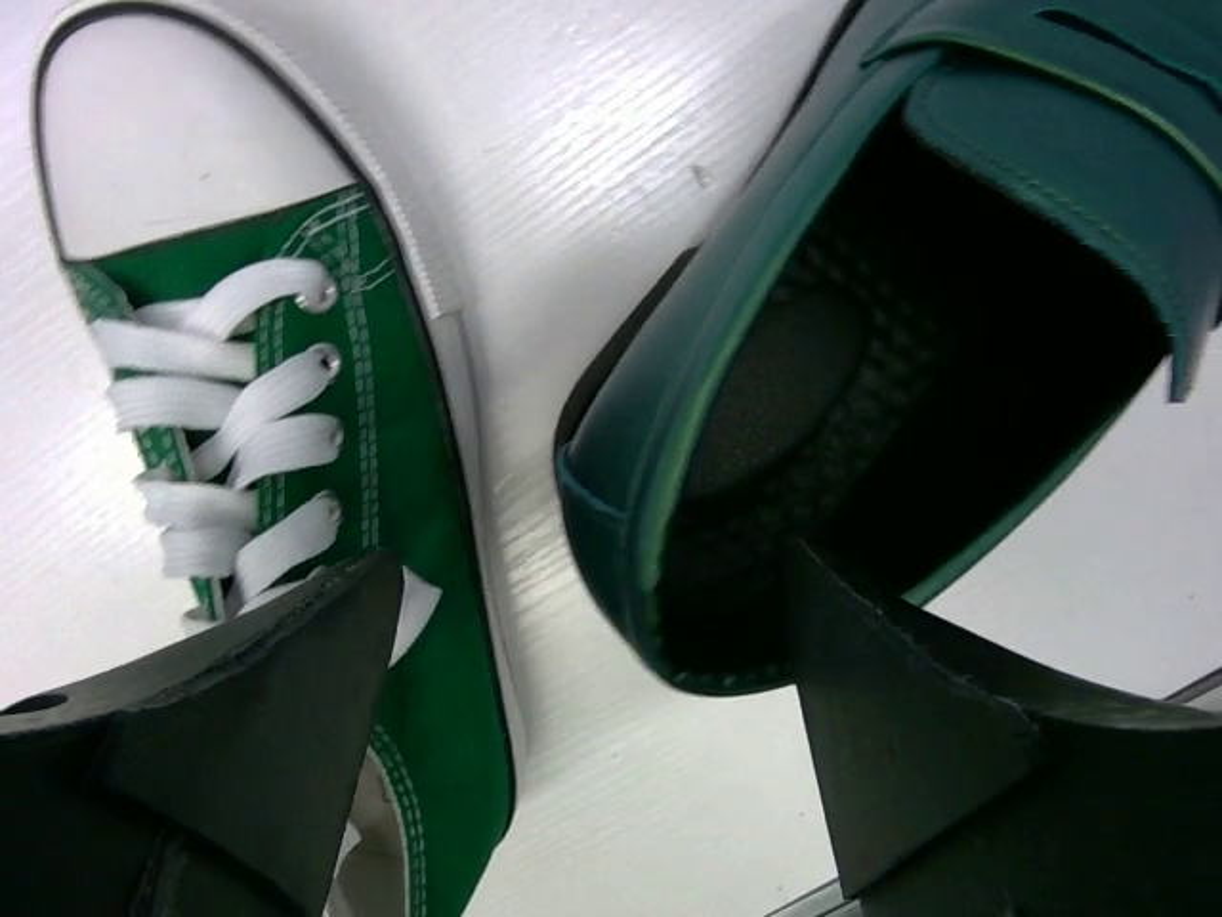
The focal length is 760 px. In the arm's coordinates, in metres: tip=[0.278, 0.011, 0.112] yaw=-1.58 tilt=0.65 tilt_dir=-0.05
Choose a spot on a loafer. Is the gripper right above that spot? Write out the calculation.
Loafer: at (1032, 155)
Where the gripper would land: (588, 548)
Offset right in the image ≈ 0.078 m
Offset up in the image ≈ 0.074 m
Image right, in the arm's axes = (cos(yaw), sin(yaw)) = (cos(-1.58), sin(-1.58)) = (-0.009, -1.000)
Image up, in the arm's axes = (-sin(yaw), cos(yaw)) = (1.000, -0.009)
Move = offset right · image right + offset up · image up = 0.078 · (-0.009, -1.000) + 0.074 · (1.000, -0.009) = (0.073, -0.079) m
New position = tip + move = (0.278, 0.011) + (0.073, -0.079) = (0.351, -0.068) m
Length of the move = √(0.073² + (-0.079)²) = 0.108 m
Lined up (within 0.02 m)? 0.108 ≥ 0.02, so no
